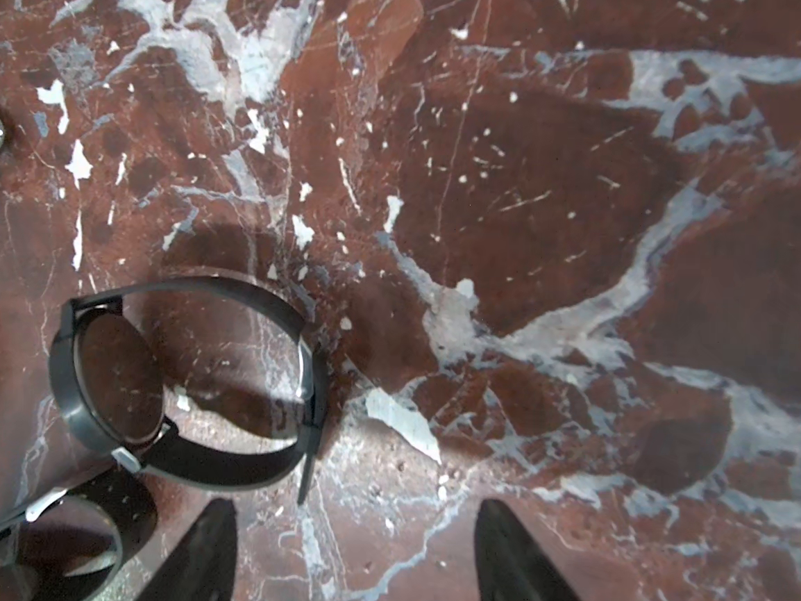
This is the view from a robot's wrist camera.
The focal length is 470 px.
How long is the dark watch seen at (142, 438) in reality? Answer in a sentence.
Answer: My estimate is 75 millimetres.
